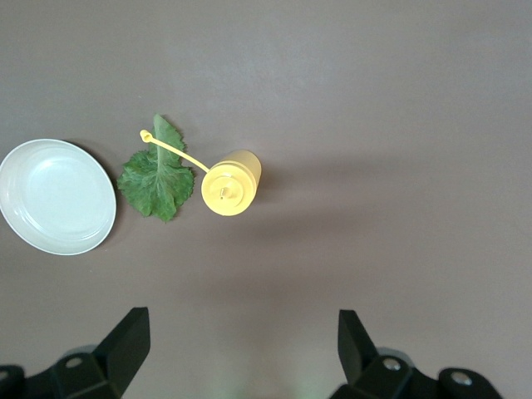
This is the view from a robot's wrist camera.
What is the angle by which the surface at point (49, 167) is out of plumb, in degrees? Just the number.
87

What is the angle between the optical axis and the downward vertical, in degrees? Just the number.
14

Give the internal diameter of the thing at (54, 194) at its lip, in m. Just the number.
0.19

